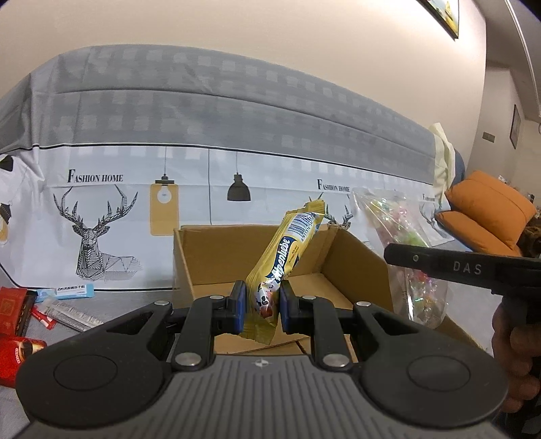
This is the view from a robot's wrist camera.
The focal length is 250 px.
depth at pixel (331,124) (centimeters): 69.0
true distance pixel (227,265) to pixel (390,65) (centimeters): 108.4
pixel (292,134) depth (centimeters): 64.2
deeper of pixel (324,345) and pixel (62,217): pixel (62,217)
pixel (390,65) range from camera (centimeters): 83.6
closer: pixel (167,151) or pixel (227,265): pixel (227,265)
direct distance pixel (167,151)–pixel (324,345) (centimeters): 53.7
